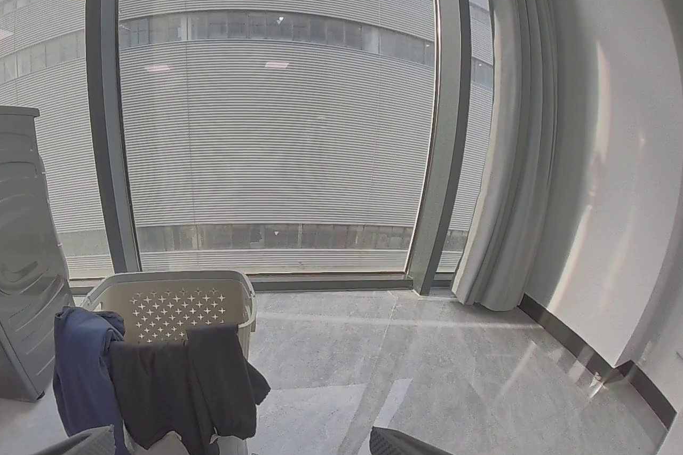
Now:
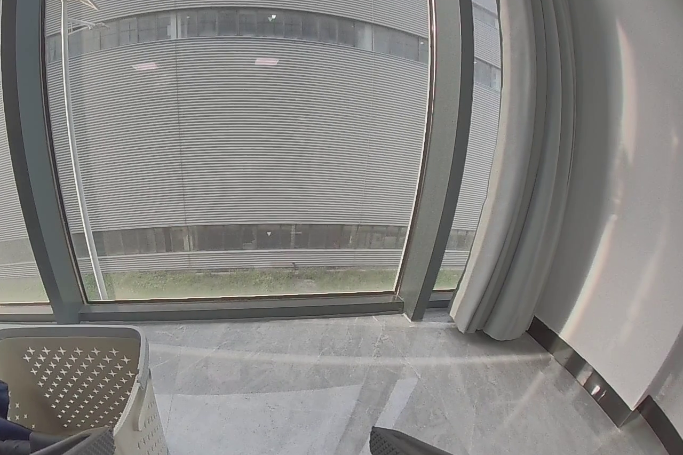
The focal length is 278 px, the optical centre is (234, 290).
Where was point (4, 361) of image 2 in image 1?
[115, 303]
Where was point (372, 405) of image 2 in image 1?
[393, 351]
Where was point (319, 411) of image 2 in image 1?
[353, 354]
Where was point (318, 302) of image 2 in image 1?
[342, 278]
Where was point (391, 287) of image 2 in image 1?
[402, 267]
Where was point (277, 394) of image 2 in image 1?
[318, 342]
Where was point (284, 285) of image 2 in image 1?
[314, 263]
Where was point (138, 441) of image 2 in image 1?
[249, 343]
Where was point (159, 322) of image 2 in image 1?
hidden
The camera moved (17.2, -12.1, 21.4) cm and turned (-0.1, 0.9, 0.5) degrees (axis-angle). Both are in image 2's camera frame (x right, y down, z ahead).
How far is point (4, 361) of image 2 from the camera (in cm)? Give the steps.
Match in image 1: (115, 303)
Lens distortion: too large to triangulate
Depth ≈ 49.0 cm
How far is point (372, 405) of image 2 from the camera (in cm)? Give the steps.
Match in image 1: (393, 351)
Lens distortion: too large to triangulate
Depth ≈ 73.5 cm
